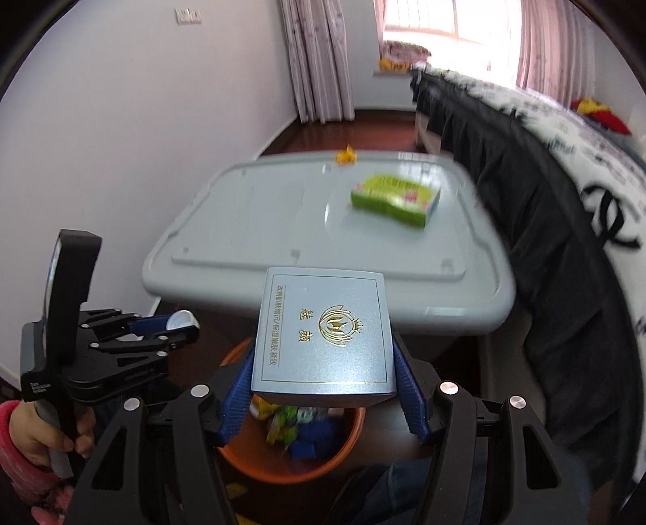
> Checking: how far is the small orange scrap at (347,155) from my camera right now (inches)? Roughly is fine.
21
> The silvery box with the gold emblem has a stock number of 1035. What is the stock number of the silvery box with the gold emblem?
1035
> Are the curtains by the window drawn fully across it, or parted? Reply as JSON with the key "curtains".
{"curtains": "parted"}
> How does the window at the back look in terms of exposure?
The window is overexposed, with bright daylight washing out most of the view.
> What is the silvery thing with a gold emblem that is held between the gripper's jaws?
A box
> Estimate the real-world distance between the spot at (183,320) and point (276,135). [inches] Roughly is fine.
65
